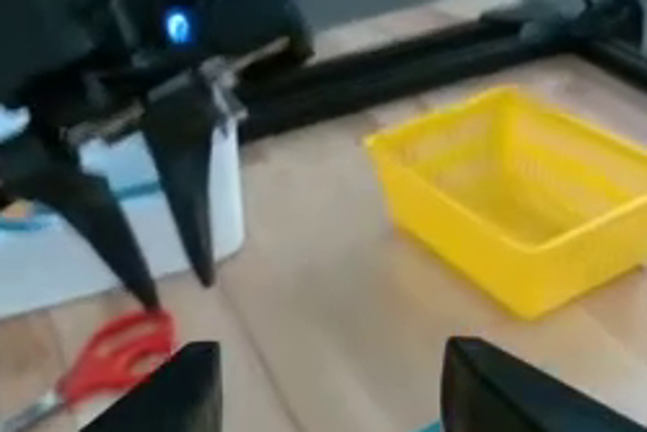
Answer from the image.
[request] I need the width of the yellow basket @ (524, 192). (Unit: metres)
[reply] Probably around 0.168 metres.
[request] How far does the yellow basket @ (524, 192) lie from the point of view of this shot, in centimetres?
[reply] The yellow basket @ (524, 192) sits about 53.4 centimetres away.
